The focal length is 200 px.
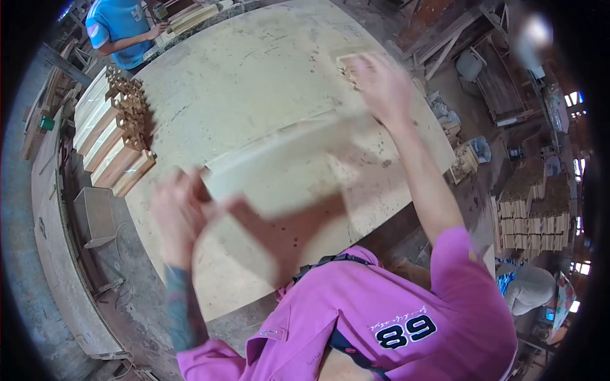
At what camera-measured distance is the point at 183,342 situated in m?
0.22

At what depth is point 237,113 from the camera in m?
0.56

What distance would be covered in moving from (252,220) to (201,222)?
298 mm

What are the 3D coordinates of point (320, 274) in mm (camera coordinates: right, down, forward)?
(48, 166, 414)

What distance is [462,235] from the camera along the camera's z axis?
0.732 feet

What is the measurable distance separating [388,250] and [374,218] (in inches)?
44.32

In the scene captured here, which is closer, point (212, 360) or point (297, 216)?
point (212, 360)

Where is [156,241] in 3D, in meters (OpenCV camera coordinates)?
(-0.203, 0.058, 0.219)

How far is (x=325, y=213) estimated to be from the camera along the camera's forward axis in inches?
22.60

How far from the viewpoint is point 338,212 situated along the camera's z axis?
0.58 meters

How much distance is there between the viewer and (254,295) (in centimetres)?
55.1

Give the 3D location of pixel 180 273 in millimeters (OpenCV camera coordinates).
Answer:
(-170, 104, 229)

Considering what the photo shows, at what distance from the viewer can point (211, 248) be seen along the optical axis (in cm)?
54.4

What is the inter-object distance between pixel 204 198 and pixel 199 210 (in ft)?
0.06

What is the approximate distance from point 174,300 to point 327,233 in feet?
1.47

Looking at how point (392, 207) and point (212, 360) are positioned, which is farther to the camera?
point (392, 207)

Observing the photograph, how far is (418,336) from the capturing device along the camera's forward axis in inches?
5.42

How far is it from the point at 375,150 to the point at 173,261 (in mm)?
624

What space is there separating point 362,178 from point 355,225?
0.15m

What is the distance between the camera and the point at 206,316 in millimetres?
538
